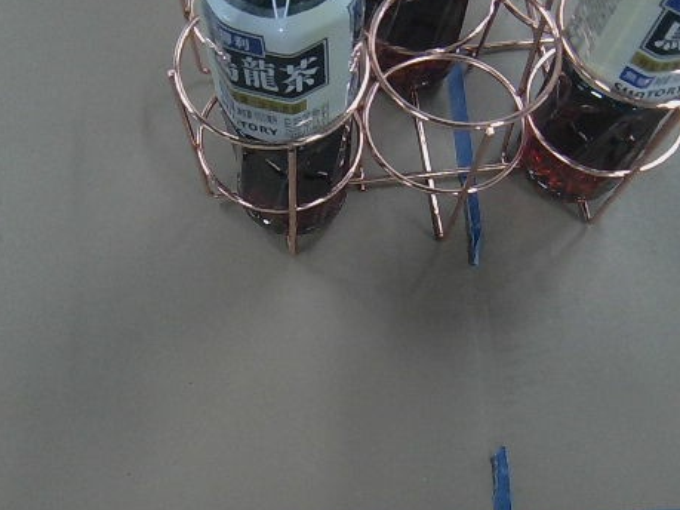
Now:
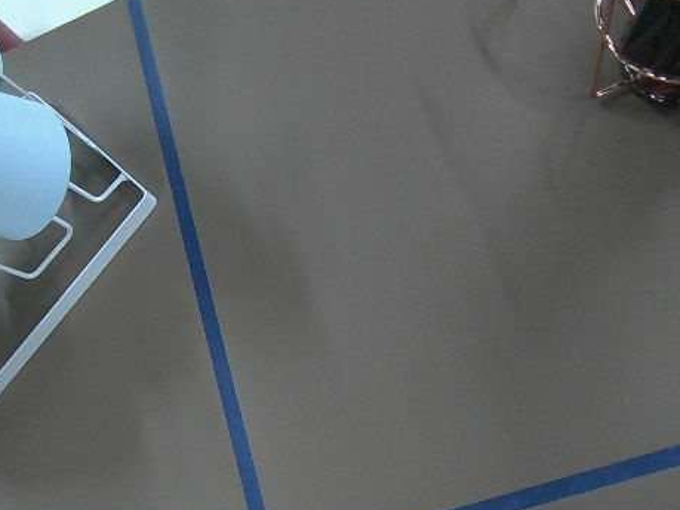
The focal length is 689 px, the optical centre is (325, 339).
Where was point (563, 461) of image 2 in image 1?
out of view
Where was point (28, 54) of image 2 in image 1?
out of view
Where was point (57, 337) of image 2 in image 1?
out of view
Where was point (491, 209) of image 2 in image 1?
[89, 264]
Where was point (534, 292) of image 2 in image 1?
[93, 352]
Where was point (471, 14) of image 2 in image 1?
[148, 86]
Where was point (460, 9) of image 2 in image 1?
[140, 78]
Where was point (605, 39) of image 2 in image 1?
[197, 143]
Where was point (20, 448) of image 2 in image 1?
out of view
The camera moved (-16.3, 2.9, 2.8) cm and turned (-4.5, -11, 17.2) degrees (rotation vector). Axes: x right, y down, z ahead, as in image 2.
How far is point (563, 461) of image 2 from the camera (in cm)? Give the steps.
Match in image 1: out of view, so can't triangulate
Estimated depth ≈ 35.3 cm
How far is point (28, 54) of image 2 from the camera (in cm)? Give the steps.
Match in image 1: out of view, so can't triangulate
Estimated depth ≈ 49.5 cm
